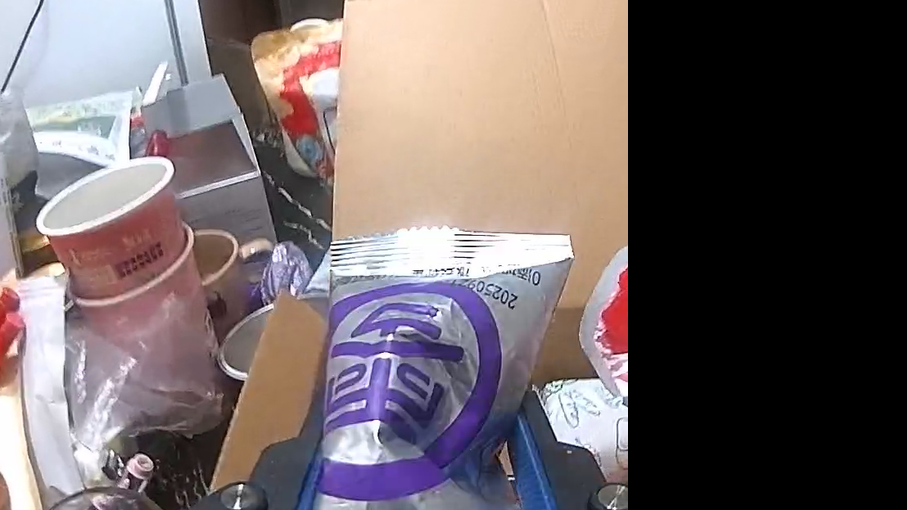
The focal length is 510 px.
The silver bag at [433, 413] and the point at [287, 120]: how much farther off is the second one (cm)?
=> 23.6 centimeters.
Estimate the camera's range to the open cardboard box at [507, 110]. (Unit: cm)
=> 27.7 centimeters.
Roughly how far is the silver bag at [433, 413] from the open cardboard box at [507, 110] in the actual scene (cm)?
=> 24.0 centimeters.
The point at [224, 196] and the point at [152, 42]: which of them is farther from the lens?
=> The point at [152, 42].
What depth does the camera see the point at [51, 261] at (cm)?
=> 35.1 centimeters.
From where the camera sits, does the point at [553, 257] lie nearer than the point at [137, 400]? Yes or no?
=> Yes.
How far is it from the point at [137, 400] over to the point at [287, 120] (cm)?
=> 19.7 centimeters.
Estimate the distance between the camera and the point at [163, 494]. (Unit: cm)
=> 22.8 centimeters.
